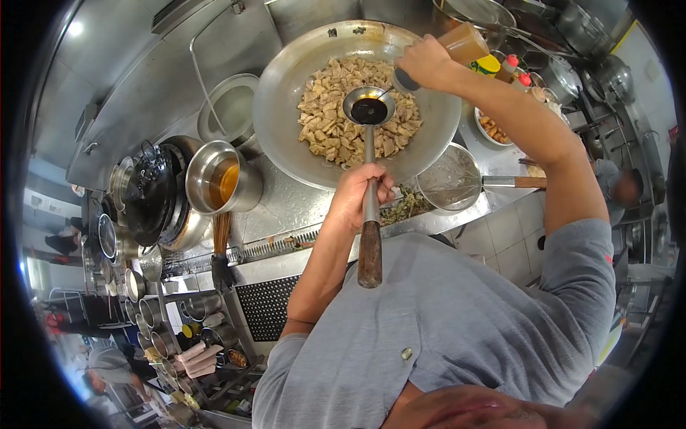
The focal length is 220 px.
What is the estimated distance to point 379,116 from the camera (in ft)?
1.774

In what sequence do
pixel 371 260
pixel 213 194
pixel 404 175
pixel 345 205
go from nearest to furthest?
pixel 371 260, pixel 345 205, pixel 404 175, pixel 213 194

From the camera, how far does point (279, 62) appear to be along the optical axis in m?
0.549

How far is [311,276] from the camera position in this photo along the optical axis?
0.343 m

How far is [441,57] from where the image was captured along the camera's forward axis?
27.3cm

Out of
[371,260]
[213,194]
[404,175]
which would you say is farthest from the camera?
[213,194]

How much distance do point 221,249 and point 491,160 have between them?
1.036 meters

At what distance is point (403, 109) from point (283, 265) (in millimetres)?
628

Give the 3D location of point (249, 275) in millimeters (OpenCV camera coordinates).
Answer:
(-356, 289, 676)

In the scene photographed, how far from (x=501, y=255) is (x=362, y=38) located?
1621 mm

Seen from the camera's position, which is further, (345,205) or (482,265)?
(345,205)

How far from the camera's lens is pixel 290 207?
2.531 ft

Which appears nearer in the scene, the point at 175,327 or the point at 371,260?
the point at 371,260

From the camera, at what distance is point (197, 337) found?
0.923m

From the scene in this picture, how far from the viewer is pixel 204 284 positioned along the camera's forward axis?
0.689 meters

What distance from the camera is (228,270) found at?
0.676 meters

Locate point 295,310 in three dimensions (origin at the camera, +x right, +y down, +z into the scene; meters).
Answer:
(-0.097, 0.206, 0.339)

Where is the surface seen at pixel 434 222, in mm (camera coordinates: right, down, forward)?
(260, 89, 643)

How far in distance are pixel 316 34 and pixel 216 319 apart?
1.637 meters

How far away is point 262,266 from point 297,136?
1.485ft

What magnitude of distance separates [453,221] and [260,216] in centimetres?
67.5

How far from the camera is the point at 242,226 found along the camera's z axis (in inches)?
30.42

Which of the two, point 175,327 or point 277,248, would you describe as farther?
point 175,327
